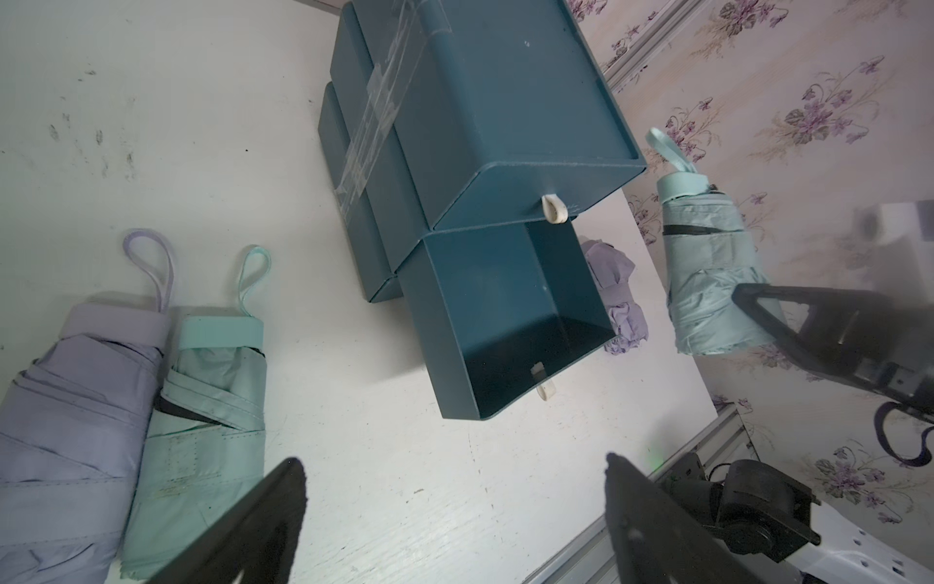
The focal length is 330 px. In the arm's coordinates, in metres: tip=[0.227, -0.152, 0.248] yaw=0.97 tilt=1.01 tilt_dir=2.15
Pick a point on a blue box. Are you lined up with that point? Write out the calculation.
Blue box: pixel (511, 126)
Going straight down, the gripper lands at: (317, 458)
Offset right in the picture ≈ 0.043 m
Offset up in the picture ≈ 0.171 m
Picture right, in the arm's axes = (cos(yaw), sin(yaw)) = (cos(0.97), sin(0.97)) = (0.565, 0.825)
Picture up, in the arm's axes = (-sin(yaw), cos(yaw)) = (-0.825, 0.565)
Move = offset right · picture right + offset up · picture up = 0.043 · (0.565, 0.825) + 0.171 · (-0.825, 0.565) = (-0.117, 0.132) m
Target = tip + move = (0.227, -0.152) + (-0.117, 0.132) = (0.110, -0.020) m
Length of the move = √((-0.117)² + 0.132²) = 0.176 m
Lined up (within 0.02 m)? 0.176 ≥ 0.02, so no
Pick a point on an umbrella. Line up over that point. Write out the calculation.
Umbrella: pixel (206, 439)
Going straight down, the gripper lands at: (317, 458)
Offset right in the picture ≈ -0.080 m
Offset up in the picture ≈ 0.013 m
Picture right, in the arm's axes = (cos(yaw), sin(yaw)) = (cos(0.97), sin(0.97)) = (0.565, 0.825)
Picture up, in the arm's axes = (-sin(yaw), cos(yaw)) = (-0.825, 0.565)
Move = offset right · picture right + offset up · picture up = -0.080 · (0.565, 0.825) + 0.013 · (-0.825, 0.565) = (-0.056, -0.059) m
Target = tip + move = (0.227, -0.152) + (-0.056, -0.059) = (0.171, -0.211) m
Length of the move = √((-0.056)² + (-0.059)²) = 0.081 m
Lined up before the move (within 0.02 m)? 0.081 ≥ 0.02, so no
